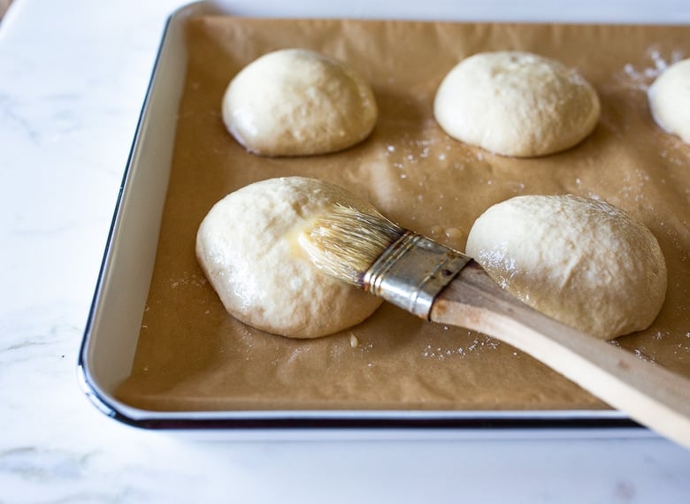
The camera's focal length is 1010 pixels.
Measured along its longest side, the round dough ball at (574, 261) is about 9cm.
In camera coordinates, the round dough ball at (574, 261) has a depth of 44cm.
The physical width of the metal ferrule on brush comes out to 3cm.
The real-world width of the brush bristle is close to 3cm.
